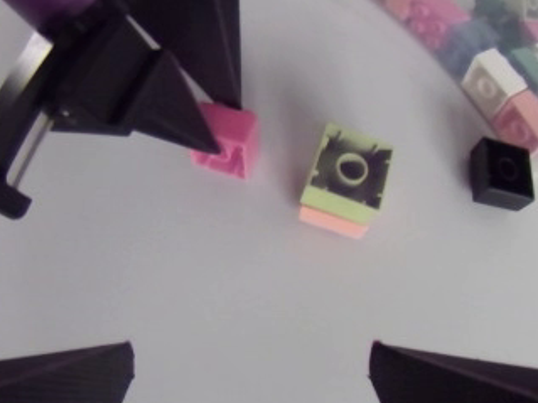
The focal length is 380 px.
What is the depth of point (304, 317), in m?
0.18
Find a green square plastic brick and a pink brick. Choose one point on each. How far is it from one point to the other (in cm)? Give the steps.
Green square plastic brick: pixel (348, 174), depth ≈ 15.3 cm
Pink brick: pixel (235, 123), depth ≈ 17.1 cm
Difference in the image plane ≈ 5.5 cm
Depth difference = 17.1 − 15.3 = 1.8 cm
Distance = √(difference in the image plane² + depth difference²) = √(5.5² + 1.8²) = 5.8 cm
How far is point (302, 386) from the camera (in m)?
0.17
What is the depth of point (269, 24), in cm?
22.5
